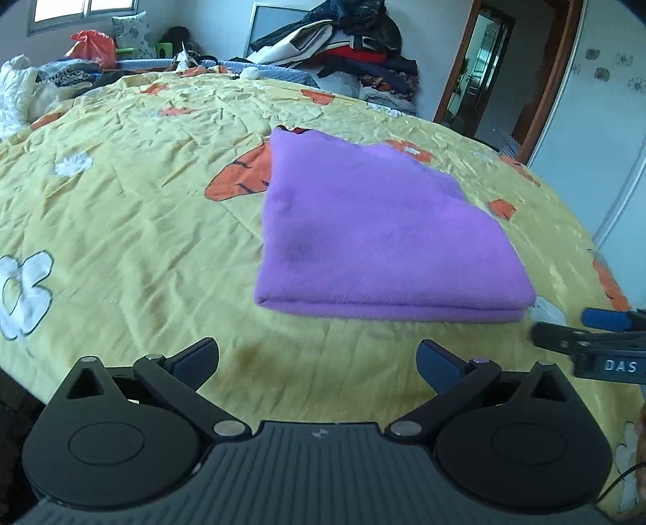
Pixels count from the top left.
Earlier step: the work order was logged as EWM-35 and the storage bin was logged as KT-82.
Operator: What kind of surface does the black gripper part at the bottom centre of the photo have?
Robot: It has a ridged surface with fine parallel grooves.
Operator: Say which is more distant from the camera: the folded purple garment @ (x=375, y=237) or the spot at (x=184, y=124).
Robot: The spot at (x=184, y=124).
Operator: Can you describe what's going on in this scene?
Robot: A folded purple cloth lies on a bed covered with a yellow-green patterned sheet, with black gripper parts in the foreground. Behind the bed are a pile of clothes, some bags and a window, and a doorway with a wooden frame is on the right.
Operator: How far apart are the folded purple garment @ (x=375, y=237) and the spot at (x=163, y=250) in real space, point to point?
Robot: 17.1 cm.
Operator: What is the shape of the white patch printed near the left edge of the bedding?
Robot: A flower with rounded petals
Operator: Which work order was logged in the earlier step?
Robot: The work order was logged as EWM-35.
